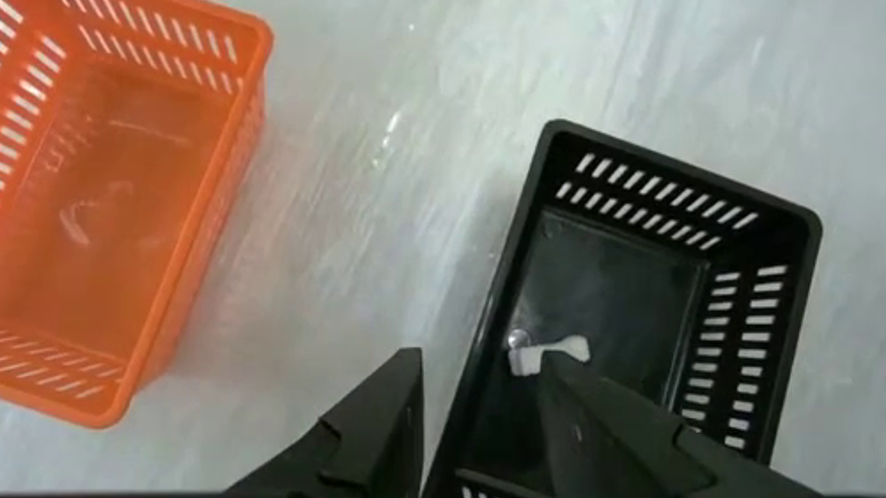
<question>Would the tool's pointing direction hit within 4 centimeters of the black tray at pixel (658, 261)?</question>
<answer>no</answer>
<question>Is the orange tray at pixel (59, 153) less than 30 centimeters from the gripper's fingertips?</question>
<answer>yes</answer>
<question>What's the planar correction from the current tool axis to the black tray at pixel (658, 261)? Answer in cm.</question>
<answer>9.0 to the right / 2.6 down</answer>
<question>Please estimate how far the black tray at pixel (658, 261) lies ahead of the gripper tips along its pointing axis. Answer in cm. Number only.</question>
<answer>14.6</answer>
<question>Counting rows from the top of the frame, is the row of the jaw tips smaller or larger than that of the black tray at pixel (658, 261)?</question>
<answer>larger</answer>
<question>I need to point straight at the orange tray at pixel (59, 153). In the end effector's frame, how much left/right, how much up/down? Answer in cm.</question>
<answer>16.9 to the left / 2.2 up</answer>
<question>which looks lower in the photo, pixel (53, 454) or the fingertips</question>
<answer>pixel (53, 454)</answer>
